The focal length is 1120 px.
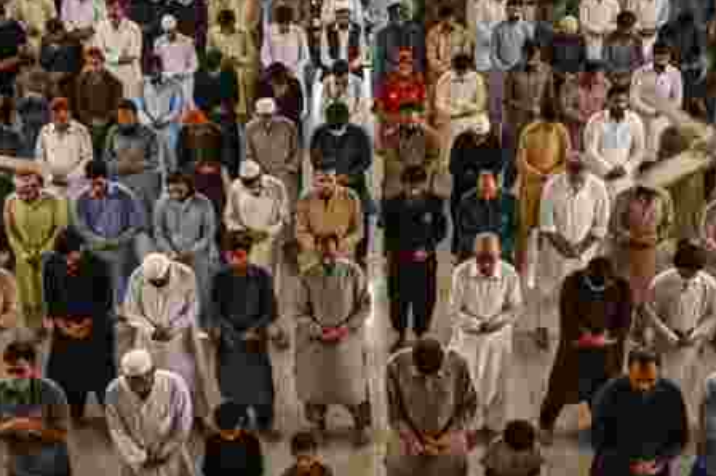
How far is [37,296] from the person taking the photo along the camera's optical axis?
774cm

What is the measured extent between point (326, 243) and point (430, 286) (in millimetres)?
1385

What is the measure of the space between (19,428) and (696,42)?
9.05m

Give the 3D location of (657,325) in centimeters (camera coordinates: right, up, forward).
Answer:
(171, -50, 642)

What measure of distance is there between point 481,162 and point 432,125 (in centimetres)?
177

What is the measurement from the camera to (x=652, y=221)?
7.22 metres

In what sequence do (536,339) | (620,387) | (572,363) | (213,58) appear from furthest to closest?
(213,58) > (536,339) > (572,363) > (620,387)

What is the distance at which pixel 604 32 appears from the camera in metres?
12.0

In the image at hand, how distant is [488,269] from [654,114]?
350 centimetres

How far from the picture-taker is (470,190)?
25.3ft

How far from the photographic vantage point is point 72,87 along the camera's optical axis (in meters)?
9.28

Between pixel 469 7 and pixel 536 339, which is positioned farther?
pixel 469 7

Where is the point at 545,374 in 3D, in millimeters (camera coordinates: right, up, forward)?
(1267, -925, 7572)

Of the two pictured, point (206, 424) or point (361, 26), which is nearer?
point (206, 424)

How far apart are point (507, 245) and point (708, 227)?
1.34 metres

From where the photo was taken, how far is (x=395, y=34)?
12068mm

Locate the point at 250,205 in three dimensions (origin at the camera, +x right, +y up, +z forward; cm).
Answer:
(-74, 22, 758)

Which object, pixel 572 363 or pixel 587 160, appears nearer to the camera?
pixel 572 363

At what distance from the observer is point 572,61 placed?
10.9 metres

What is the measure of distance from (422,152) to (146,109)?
8.07 ft

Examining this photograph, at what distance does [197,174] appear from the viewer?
8.20 meters

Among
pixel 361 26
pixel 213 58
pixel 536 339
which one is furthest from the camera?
pixel 361 26

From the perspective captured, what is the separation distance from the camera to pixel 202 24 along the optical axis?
1244 centimetres
